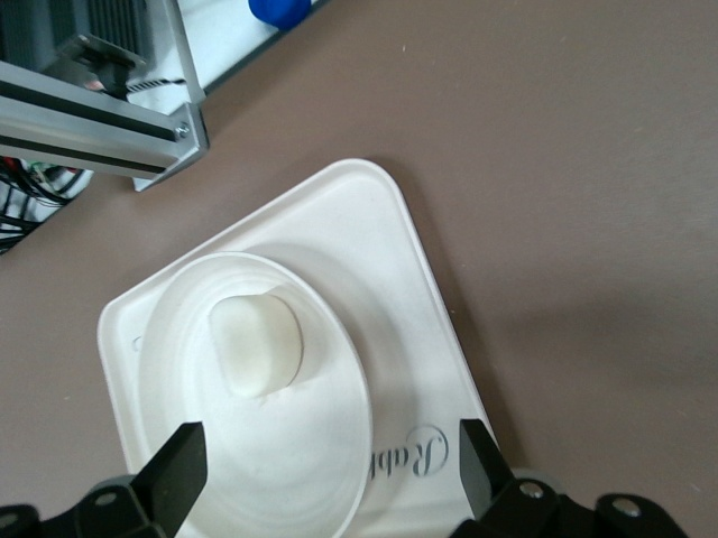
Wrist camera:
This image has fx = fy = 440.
relative depth pixel (241,499) wrt pixel (521,52) ... 85 millimeters.
measured depth of pixel (127,221) ... 387 millimeters.
pixel (405,263) camera depth ... 251 millimeters.
pixel (3,198) or pixel (595,446) farther away ... Pixel (3,198).
pixel (615,453) depth from viewpoint ... 205 millimeters.
